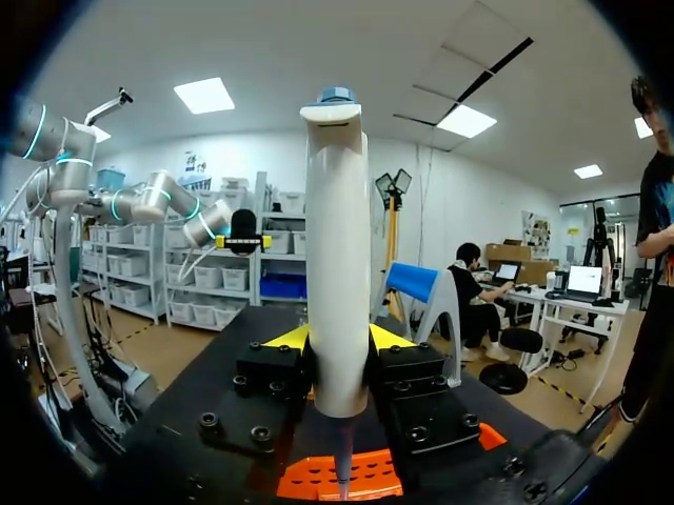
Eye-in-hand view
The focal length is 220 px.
camera to the pipette at pixel (338, 305) distance pls
(Unit: metres)

0.08 m

Need depth of the spot at pixel (506, 197) from the camera. (Unit: metres)

3.16 m

How far into the scene is the spot at pixel (429, 88), counting from the camera in metres?

1.66 m

Guess how far the spot at pixel (299, 263) is from the lens. (Unit: metres)

2.69 m

How far is the spot at pixel (299, 263) from the pipette at pixel (338, 305) in metres?

2.67 m

